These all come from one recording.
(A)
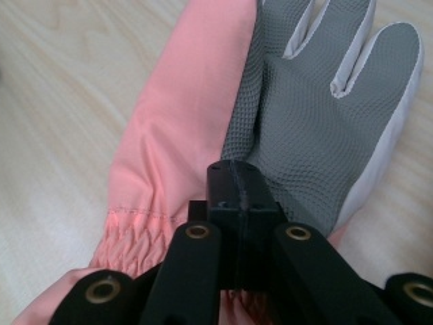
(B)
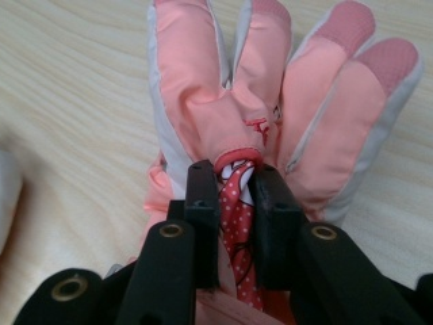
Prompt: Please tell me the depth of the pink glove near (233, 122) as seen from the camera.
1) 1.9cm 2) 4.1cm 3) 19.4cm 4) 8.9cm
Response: 4

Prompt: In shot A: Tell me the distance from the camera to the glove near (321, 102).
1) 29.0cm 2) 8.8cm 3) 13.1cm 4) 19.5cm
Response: 3

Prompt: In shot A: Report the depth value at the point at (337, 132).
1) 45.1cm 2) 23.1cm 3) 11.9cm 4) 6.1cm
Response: 3

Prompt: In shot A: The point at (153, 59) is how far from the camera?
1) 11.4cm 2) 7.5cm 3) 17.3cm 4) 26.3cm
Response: 3

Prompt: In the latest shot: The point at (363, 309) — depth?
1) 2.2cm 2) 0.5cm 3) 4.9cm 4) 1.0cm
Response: 3

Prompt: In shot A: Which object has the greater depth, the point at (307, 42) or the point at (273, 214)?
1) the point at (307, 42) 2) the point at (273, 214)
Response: 1

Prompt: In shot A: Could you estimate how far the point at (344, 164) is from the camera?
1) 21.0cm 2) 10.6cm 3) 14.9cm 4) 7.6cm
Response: 2

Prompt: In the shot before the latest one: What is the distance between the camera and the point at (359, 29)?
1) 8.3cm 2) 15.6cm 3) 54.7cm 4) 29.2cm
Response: 2

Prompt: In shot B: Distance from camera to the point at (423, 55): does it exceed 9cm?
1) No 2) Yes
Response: 2

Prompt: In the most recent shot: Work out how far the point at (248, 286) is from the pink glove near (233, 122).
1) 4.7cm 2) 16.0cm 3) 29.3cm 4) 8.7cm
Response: 1

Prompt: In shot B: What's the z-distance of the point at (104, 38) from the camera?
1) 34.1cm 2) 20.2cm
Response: 2

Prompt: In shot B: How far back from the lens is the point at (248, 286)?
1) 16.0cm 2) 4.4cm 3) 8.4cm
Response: 3

